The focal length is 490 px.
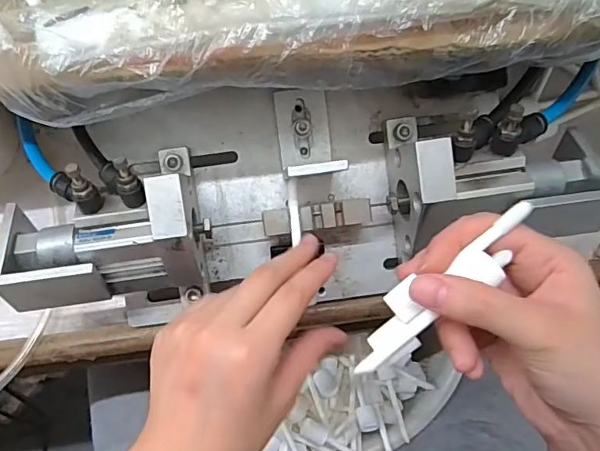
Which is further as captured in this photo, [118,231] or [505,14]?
[118,231]

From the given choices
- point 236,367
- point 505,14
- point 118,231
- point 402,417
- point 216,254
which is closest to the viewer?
point 236,367

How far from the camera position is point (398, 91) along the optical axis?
350 mm

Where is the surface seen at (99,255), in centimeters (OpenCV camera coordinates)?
(-11.8, 1.8, 28.1)

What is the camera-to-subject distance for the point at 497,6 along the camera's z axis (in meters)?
0.252

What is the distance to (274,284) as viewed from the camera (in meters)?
0.259

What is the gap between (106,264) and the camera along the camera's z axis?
0.285 m

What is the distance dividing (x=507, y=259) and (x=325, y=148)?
143mm

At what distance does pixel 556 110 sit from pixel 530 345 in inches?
6.28

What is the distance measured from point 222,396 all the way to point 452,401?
36.3 cm

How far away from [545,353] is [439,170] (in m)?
0.111

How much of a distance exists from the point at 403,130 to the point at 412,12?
3.80 inches

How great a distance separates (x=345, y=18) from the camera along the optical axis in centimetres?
24.4

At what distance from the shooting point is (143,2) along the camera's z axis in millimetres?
243

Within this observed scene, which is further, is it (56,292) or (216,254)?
(216,254)

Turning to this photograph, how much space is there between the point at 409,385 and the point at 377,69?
36.3 centimetres

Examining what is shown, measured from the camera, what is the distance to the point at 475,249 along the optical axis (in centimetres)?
24.3

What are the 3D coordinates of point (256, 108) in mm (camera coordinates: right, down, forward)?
(-30, -81, 340)

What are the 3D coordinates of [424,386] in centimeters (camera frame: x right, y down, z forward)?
(12.9, 16.7, 52.0)

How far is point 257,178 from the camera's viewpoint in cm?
34.6

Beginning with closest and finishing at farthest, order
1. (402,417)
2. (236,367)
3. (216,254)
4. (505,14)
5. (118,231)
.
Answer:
1. (236,367)
2. (505,14)
3. (118,231)
4. (216,254)
5. (402,417)

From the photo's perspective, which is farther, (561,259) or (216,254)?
(216,254)

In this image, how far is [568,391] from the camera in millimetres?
224
